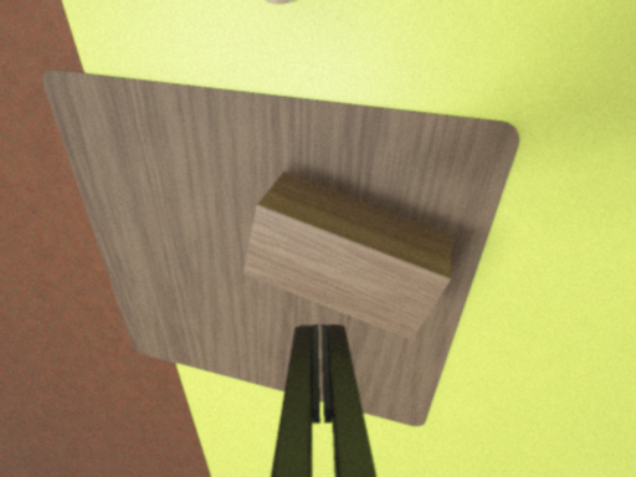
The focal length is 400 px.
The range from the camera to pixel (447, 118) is 0.199 meters.
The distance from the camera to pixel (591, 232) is 0.213 meters.
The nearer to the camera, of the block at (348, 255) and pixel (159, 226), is the block at (348, 255).
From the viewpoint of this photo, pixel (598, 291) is 0.231 meters away.
